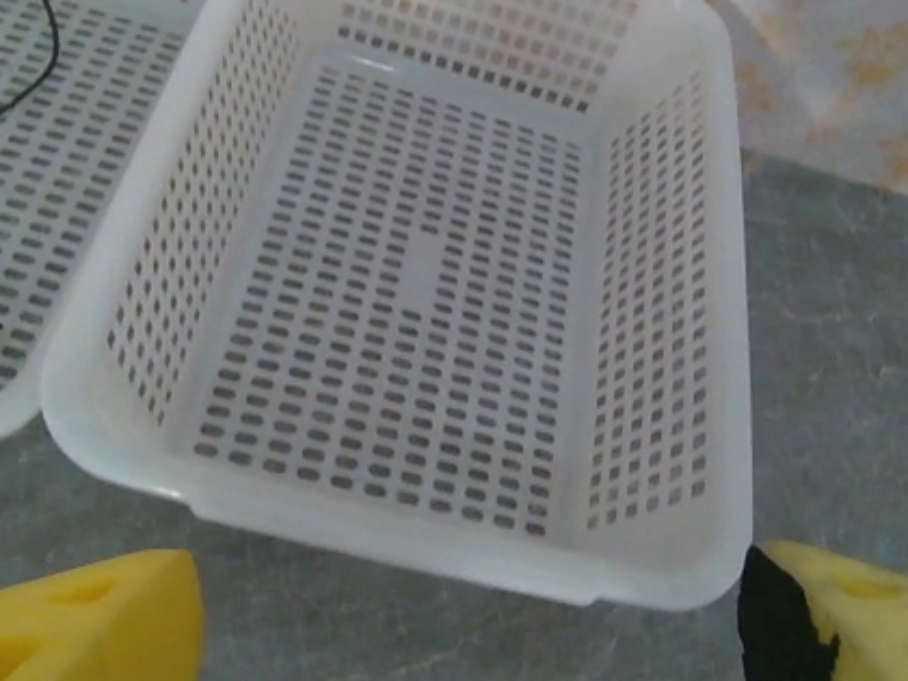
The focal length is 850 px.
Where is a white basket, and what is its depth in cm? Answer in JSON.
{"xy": [407, 305], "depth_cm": 44.6}
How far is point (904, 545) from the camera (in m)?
0.46
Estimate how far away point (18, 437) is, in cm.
37.5
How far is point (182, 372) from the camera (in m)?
0.39
